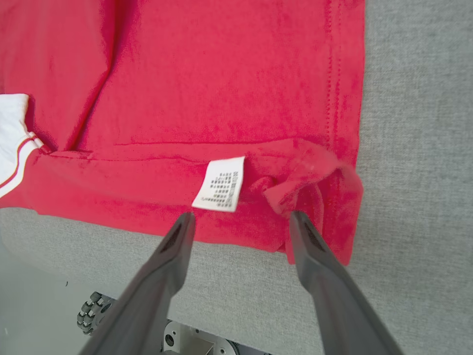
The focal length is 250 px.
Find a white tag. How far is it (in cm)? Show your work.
Position in the image: (218, 195)
Opposite edges: (213, 210), (224, 159)
Apparent size = √((224 − 213)² + (210 − 159)²) = 52 px
Physical size ≈ 2.9 cm
Distance = focal length × physical size / apparent size = 250 × 2.9 / 52 = 13.9 cm
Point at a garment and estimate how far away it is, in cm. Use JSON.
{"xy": [172, 85], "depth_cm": 16.2}
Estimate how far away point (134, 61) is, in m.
0.17
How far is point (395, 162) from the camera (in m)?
0.12
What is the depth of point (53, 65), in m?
0.21
